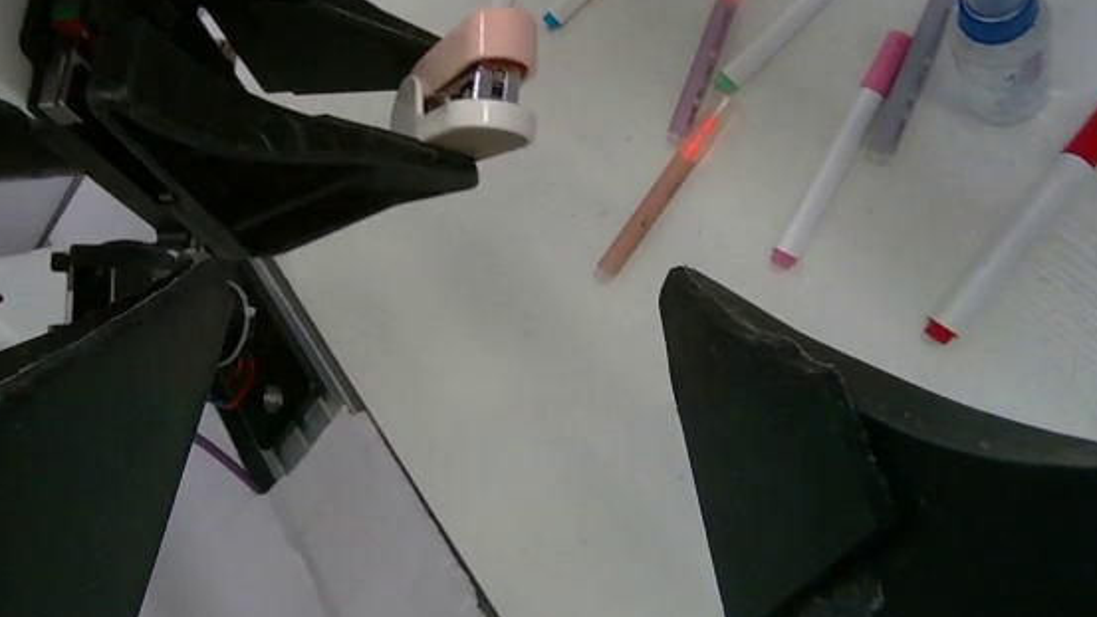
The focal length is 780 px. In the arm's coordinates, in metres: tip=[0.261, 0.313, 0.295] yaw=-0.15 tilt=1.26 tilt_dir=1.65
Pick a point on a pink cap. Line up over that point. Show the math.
Pink cap: pixel (893, 52)
Where the gripper would land: (804, 373)
Offset right in the picture ≈ 0.060 m
Offset up in the picture ≈ 0.144 m
Picture right, in the arm's axes = (cos(yaw), sin(yaw)) = (cos(-0.15), sin(-0.15)) = (0.989, -0.149)
Picture up, in the arm's axes = (-sin(yaw), cos(yaw)) = (0.149, 0.989)
Move = offset right × picture right + offset up × picture up = 0.060 × (0.989, -0.149) + 0.144 × (0.149, 0.989) = (0.081, 0.133) m
Target = tip + move = (0.261, 0.313) + (0.081, 0.133) = (0.342, 0.446) m
Length of the move = √(0.081² + 0.133²) = 0.156 m
Lined up to begin with (within 0.02 m)? 0.156 ≥ 0.02, so no
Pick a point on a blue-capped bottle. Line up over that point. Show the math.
Blue-capped bottle: pixel (1002, 14)
Where the gripper would land: (804, 373)
Offset right in the picture ≈ 0.101 m
Offset up in the picture ≈ 0.102 m
Picture right, in the arm's axes = (cos(yaw), sin(yaw)) = (cos(-0.15), sin(-0.15)) = (0.989, -0.149)
Picture up, in the arm's axes = (-sin(yaw), cos(yaw)) = (0.149, 0.989)
Move = offset right × picture right + offset up × picture up = 0.101 × (0.989, -0.149) + 0.102 × (0.149, 0.989) = (0.115, 0.086) m
Target = tip + move = (0.261, 0.313) + (0.115, 0.086) = (0.376, 0.399) m
Length of the move = √(0.115² + 0.086²) = 0.144 m
Lined up to begin with (within 0.02 m)? 0.144 ≥ 0.02, so no
